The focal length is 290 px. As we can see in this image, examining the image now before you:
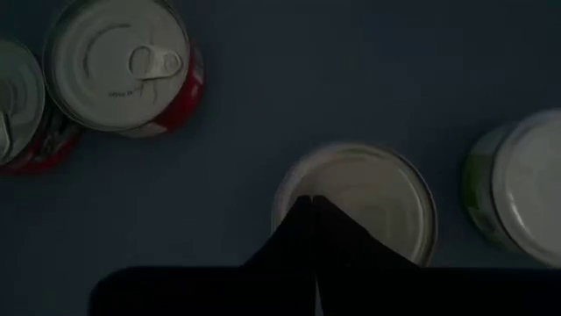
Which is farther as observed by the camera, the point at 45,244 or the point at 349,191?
the point at 45,244

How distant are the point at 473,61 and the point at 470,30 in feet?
0.069

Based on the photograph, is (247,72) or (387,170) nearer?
(387,170)

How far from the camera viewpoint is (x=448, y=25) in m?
0.188

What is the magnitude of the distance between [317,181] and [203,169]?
85 millimetres

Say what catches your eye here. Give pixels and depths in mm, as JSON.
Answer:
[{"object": "pale-lidded can", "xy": [368, 197], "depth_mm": 134}]

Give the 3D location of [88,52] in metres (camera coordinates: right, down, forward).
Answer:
(-0.113, -0.062, 0.165)

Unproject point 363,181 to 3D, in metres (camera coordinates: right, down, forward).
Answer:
(0.038, 0.010, 0.136)

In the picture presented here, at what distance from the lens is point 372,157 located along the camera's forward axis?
13.7cm

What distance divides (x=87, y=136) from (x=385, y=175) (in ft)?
0.626

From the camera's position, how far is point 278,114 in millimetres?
188

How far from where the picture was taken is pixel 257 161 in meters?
0.185

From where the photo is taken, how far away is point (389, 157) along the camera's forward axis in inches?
5.40

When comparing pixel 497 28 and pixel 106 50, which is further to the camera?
pixel 497 28

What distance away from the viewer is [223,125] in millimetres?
189

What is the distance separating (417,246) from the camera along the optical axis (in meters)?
0.130

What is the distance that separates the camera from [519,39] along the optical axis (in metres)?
0.185

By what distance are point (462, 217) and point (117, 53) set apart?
23.0cm
